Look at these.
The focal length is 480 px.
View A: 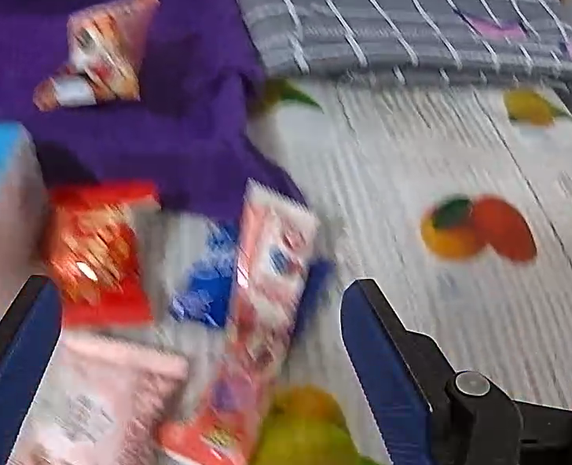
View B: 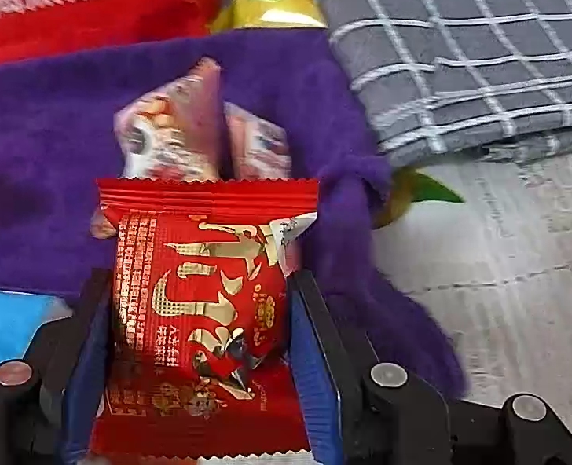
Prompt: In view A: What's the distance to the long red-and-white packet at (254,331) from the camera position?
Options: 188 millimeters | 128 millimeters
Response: 188 millimeters

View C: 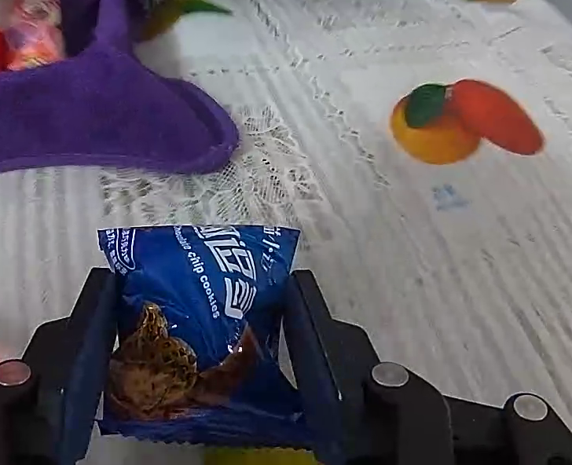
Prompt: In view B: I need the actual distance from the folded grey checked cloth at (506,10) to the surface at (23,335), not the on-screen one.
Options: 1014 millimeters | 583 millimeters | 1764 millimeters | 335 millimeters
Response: 335 millimeters

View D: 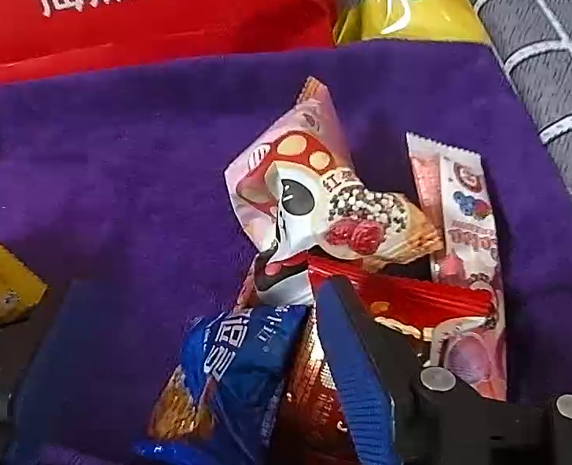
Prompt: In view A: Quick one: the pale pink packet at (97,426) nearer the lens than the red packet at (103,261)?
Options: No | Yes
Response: Yes

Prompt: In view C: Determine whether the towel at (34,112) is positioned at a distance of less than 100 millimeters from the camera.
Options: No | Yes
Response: No

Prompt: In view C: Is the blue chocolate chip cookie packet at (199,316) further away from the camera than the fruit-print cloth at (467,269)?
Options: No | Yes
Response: No

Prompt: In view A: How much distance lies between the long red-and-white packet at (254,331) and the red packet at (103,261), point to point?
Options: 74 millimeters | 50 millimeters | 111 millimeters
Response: 74 millimeters

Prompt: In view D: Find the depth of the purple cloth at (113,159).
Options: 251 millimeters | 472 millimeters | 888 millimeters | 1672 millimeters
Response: 251 millimeters

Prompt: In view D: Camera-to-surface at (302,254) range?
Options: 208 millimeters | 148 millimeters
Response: 148 millimeters

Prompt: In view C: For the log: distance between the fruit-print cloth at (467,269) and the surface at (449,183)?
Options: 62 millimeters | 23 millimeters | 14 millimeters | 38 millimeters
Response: 38 millimeters

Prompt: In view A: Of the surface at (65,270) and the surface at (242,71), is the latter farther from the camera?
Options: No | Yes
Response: Yes

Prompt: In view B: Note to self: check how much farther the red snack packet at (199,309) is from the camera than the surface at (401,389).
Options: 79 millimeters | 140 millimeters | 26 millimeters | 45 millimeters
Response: 26 millimeters

